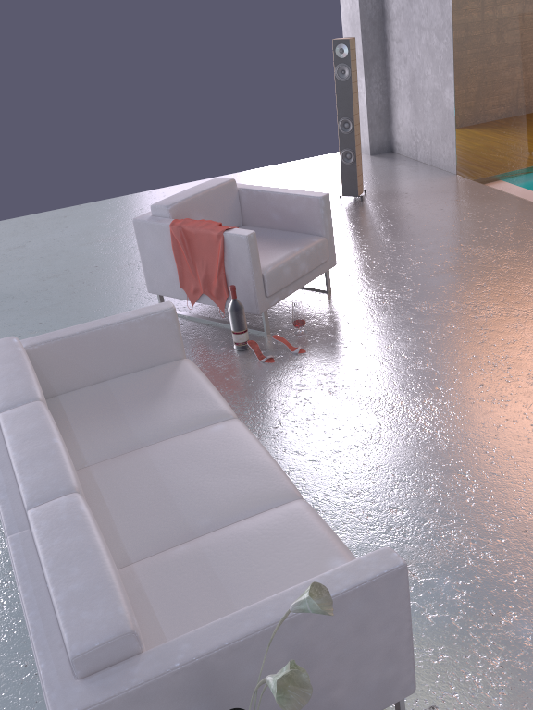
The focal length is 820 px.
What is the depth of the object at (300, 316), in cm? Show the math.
Opposite edges: (293, 300), (302, 332)
Actual size ≈ 22.1 cm
Size in the image = √((302 − 293)² + (332 − 300)²) = 33 px
Depth = focal length × actual size ÷ size in the image = 820 × 22.1 ÷ 33 = 549.2 cm
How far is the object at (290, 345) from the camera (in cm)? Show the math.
Opposite edges: (272, 334), (304, 353)
Actual size ≈ 23.6 cm
Size in the image = √((304 − 272)² + (353 − 334)²) = 37 px
Depth = focal length × actual size ÷ size in the image = 820 × 23.6 ÷ 37 = 523.0 cm
